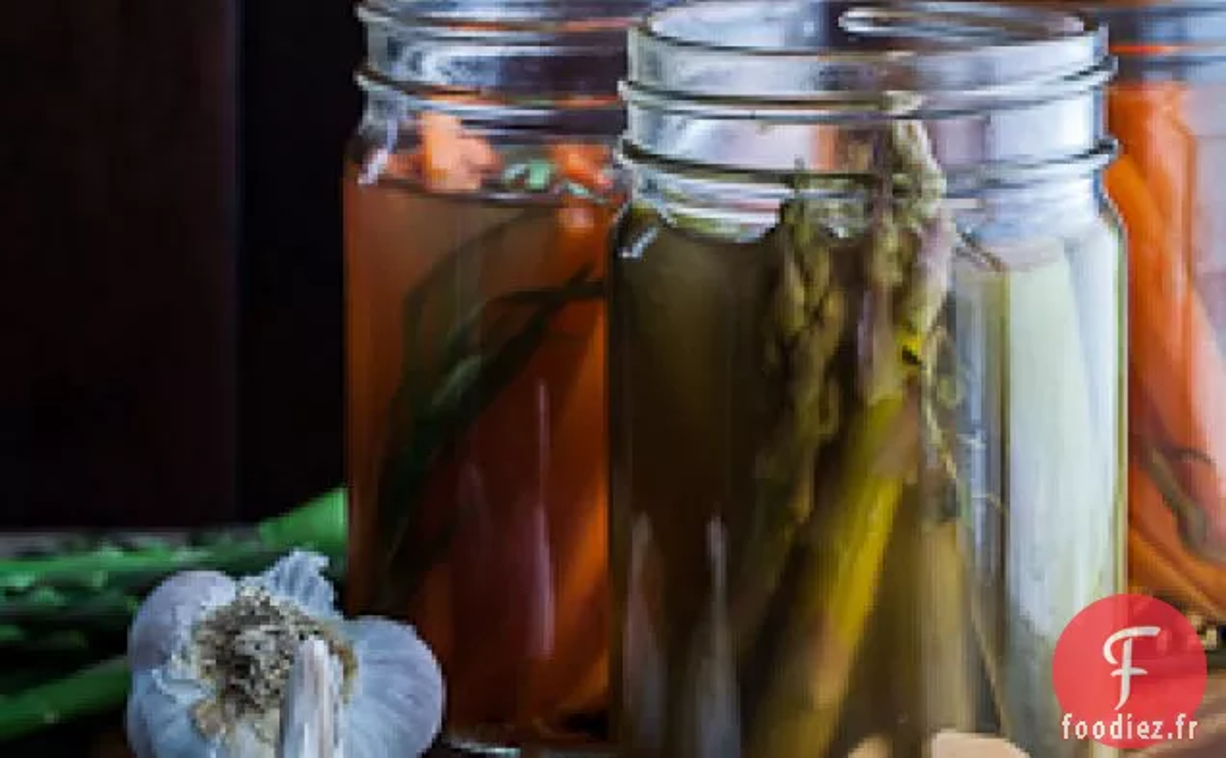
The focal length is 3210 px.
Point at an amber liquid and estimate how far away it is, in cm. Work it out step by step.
Location: (492, 460)
Edge pixels: (450, 197), (523, 745)
Size in the image = √((523 − 450)² + (745 − 197)²) = 553 px
Real size ≈ 9.4 cm
Distance = focal length × real size ÷ size in the image = 3210 × 9.4 ÷ 553 = 54.6 cm
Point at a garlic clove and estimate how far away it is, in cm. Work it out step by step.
Location: (174, 616)
Edge pixels: (128, 660), (222, 573)
Size in the image = √((222 − 128)² + (660 − 573)²) = 128 px
Real size ≈ 2.1 cm
Distance = focal length × real size ÷ size in the image = 3210 × 2.1 ÷ 128 = 52.7 cm
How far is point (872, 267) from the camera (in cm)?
47.8
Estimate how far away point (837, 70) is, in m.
0.480
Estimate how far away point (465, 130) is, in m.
0.556
